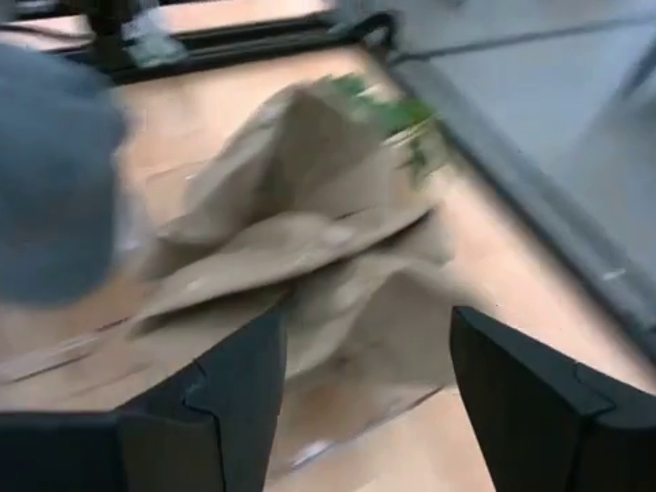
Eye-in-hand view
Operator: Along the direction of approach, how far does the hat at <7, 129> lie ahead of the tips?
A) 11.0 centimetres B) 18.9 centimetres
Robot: B
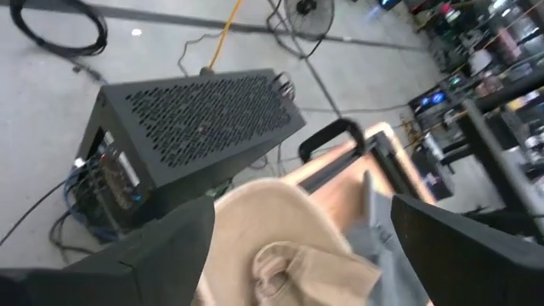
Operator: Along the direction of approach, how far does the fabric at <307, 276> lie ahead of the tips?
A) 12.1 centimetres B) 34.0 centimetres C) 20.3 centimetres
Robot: A
